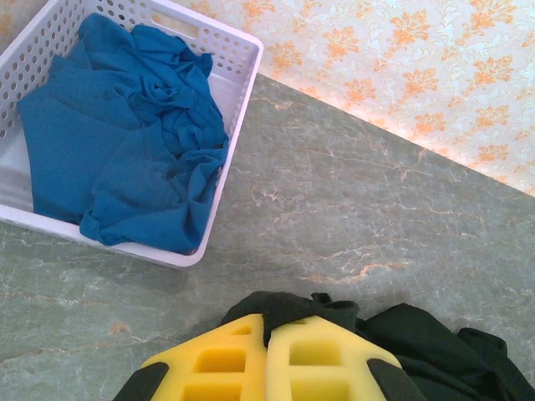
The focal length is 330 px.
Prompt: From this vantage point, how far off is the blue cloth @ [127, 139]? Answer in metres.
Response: 0.378 metres

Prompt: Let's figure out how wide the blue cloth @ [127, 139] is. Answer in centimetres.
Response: 23.6 centimetres

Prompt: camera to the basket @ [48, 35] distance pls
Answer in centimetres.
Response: 38.6 centimetres

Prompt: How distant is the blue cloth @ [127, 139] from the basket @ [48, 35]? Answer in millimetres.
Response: 159 millimetres

